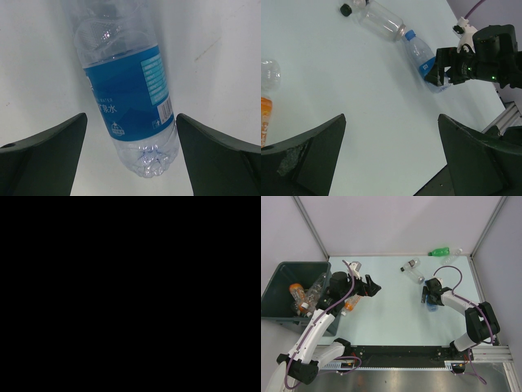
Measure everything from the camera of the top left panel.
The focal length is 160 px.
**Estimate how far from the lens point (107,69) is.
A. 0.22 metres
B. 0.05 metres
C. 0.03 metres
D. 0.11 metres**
D

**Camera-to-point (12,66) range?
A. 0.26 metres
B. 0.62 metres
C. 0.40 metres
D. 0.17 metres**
D

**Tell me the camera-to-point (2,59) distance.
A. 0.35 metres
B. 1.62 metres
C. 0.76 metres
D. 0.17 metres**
D

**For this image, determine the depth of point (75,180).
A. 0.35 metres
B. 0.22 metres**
B

